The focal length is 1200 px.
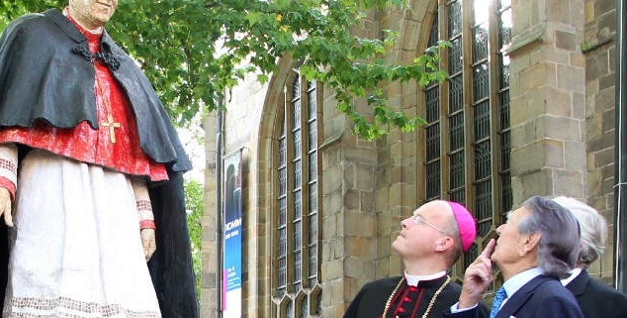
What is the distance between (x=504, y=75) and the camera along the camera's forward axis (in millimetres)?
22705

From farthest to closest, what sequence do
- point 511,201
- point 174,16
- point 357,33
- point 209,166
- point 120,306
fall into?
point 209,166, point 357,33, point 511,201, point 174,16, point 120,306

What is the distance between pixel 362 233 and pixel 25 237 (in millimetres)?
21806

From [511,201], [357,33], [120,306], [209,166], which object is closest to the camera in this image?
[120,306]

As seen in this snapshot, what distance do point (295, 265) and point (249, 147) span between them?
4.06 m

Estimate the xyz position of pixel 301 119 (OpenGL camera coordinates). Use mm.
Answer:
(-318, 1017, -31034)

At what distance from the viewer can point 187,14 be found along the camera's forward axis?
636 inches

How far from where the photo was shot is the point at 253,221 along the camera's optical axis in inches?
1280

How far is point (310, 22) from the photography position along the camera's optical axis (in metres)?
16.8

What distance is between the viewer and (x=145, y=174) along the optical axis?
16.5ft

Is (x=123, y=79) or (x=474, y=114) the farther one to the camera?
(x=474, y=114)

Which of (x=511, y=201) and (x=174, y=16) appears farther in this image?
(x=511, y=201)

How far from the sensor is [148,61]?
16.3 m

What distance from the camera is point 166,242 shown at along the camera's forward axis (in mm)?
5286

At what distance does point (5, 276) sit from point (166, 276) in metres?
0.71

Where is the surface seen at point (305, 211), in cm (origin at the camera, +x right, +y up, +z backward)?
(-21, -133, -3050)

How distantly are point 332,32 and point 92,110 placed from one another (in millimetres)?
12444

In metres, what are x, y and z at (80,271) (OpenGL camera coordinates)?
(-0.87, -0.42, -4.51)

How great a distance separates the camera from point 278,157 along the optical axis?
32.5 meters

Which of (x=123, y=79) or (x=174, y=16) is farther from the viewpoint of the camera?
(x=174, y=16)

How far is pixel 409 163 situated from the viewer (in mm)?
25671

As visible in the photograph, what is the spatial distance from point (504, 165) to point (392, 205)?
13.1 ft

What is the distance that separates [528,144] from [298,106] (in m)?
12.0
